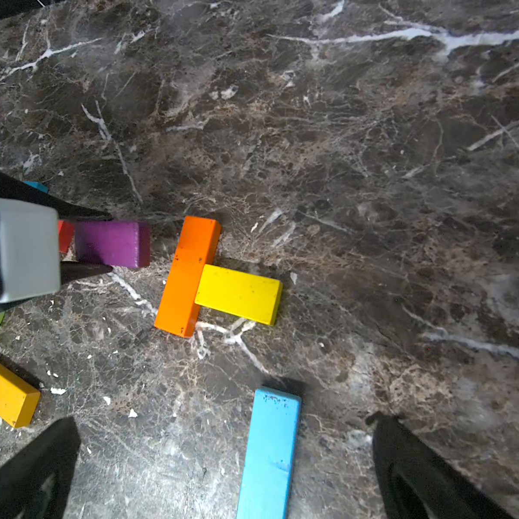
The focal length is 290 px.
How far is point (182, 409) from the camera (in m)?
0.222
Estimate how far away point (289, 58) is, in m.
0.258
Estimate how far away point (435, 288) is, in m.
0.180
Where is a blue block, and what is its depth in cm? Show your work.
Location: (271, 449)
Edge pixels: (245, 452), (293, 458)
Size in the image = √((293 − 245)² + (458 − 452)²) = 48 px
True size ≈ 3.0 cm
Distance = focal length × true size / size in the image = 290 × 3.0 / 48 = 18.1 cm
